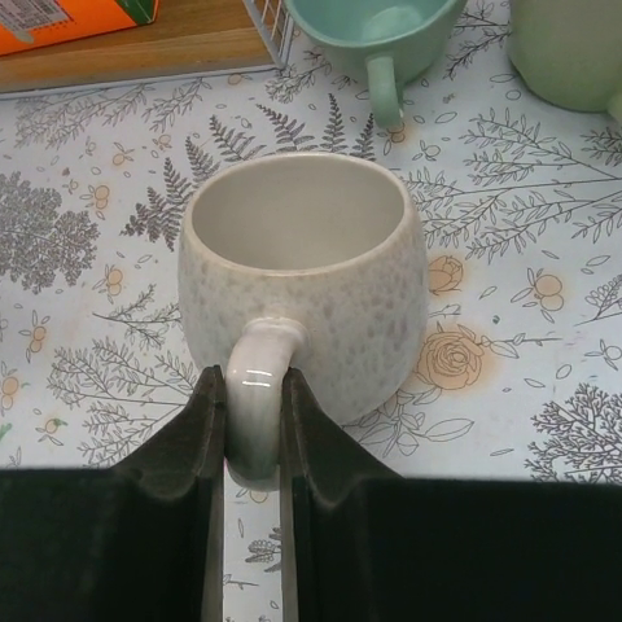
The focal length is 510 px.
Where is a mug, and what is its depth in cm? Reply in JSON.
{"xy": [303, 272], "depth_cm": 14.7}
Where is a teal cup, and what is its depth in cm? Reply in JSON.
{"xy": [381, 42], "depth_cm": 20.6}
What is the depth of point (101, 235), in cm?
31.3
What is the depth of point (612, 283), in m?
0.210
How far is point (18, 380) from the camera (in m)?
0.309
